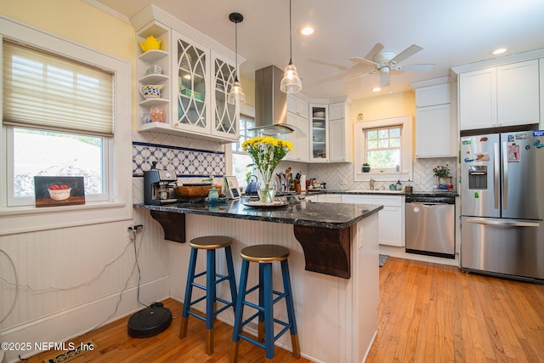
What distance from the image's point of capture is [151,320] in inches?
75.4

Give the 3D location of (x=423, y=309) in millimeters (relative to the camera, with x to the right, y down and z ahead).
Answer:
(1346, 1138, 2186)

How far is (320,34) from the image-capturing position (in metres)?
2.46

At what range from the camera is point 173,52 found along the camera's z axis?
2.20 meters

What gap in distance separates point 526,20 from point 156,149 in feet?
12.0

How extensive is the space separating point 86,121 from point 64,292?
1.31 m

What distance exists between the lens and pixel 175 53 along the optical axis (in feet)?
7.25

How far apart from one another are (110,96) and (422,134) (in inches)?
160

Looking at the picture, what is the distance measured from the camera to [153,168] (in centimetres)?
220

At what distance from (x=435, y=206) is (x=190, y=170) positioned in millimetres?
3219

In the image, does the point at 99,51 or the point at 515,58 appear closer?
the point at 99,51

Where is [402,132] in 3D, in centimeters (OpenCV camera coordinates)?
(221, -83, 417)

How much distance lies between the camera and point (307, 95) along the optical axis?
4293 millimetres

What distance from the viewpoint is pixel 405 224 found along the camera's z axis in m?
3.61

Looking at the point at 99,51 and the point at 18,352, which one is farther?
the point at 99,51

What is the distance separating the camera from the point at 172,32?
7.20 ft

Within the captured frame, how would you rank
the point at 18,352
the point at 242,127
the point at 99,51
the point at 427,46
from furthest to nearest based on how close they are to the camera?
the point at 242,127 → the point at 427,46 → the point at 99,51 → the point at 18,352

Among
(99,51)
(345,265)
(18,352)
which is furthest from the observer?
(99,51)

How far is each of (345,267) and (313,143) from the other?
346cm

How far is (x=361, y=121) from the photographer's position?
14.9 feet

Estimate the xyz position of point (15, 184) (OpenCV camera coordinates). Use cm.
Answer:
(-174, 2, 168)

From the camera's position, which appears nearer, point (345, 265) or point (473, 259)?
point (345, 265)

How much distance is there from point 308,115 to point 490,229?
3.05m
